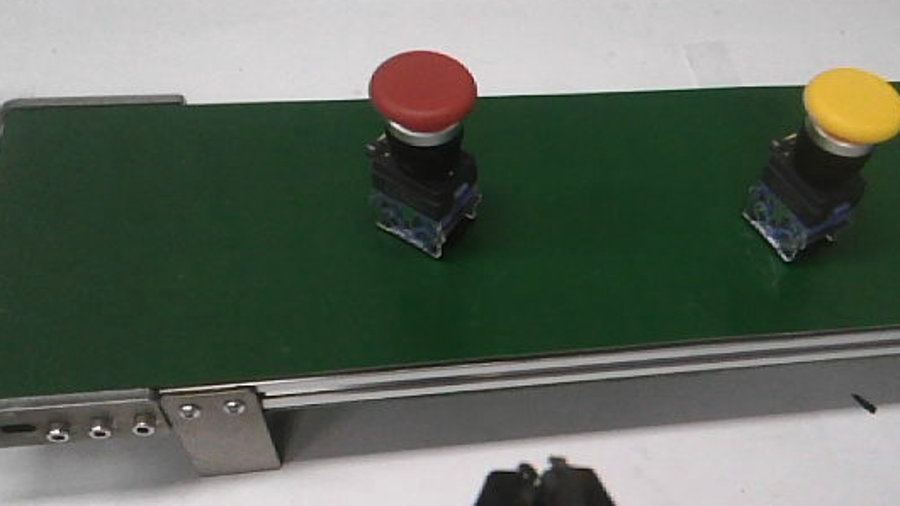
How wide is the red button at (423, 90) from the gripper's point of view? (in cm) Roughly 3.6 centimeters.
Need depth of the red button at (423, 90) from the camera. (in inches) Estimated at 11.4 inches.
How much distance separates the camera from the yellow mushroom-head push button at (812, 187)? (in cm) Somewhere near 33.4 centimeters.
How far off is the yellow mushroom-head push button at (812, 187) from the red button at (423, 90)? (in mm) I get 158 millimeters.
